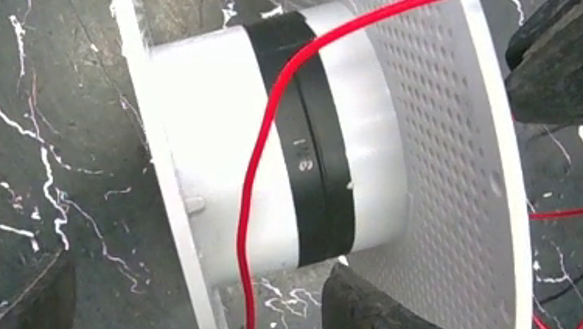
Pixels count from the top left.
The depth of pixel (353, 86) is 18.2 centimetres.
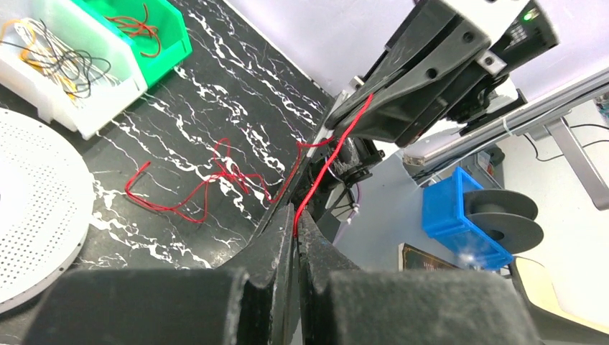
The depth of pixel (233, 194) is 50.1 centimetres.
